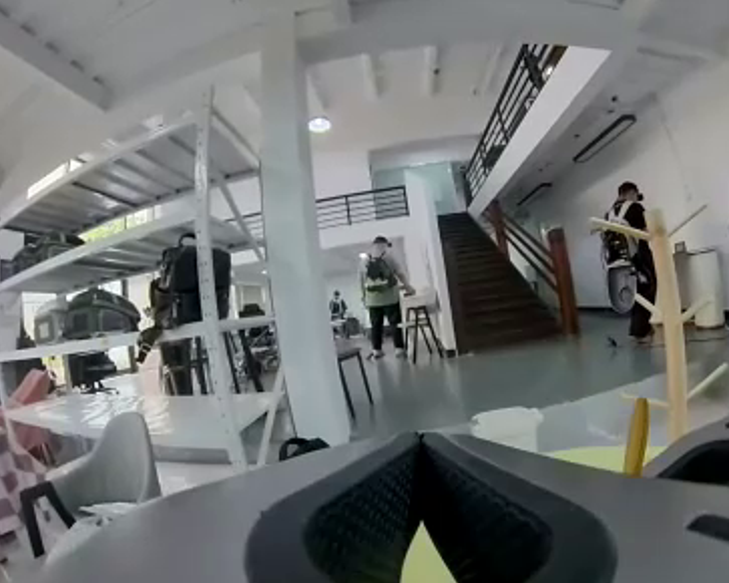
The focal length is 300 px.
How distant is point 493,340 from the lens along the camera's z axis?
3444 millimetres

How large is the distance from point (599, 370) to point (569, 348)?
0.795 metres

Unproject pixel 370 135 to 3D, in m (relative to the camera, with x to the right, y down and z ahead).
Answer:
(0.048, -3.250, 5.930)

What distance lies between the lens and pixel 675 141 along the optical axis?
2.001m

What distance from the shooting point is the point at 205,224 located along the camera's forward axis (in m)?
1.061

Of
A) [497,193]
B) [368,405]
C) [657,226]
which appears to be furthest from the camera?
[497,193]

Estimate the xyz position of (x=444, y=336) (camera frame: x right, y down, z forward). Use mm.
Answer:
(913, 528, 3370)

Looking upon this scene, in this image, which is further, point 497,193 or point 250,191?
point 250,191

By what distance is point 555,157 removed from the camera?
3.779m

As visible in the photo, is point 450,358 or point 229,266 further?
point 450,358

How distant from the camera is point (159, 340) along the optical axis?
106.3 cm

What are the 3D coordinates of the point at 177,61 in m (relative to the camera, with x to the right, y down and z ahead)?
(-1.364, -1.561, 1.692)

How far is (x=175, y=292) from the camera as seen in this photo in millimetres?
1008

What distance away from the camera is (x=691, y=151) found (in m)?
1.829

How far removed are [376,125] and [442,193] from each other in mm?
2065

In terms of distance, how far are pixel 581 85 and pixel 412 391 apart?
3.140 meters

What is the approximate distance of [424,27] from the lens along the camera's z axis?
4.898ft

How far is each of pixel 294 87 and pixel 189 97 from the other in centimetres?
98.1

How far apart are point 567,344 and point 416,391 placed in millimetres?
1705

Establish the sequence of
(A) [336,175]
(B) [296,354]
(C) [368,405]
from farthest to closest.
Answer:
(A) [336,175] → (C) [368,405] → (B) [296,354]

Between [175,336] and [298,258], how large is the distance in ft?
2.143

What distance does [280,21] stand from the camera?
61.28 inches
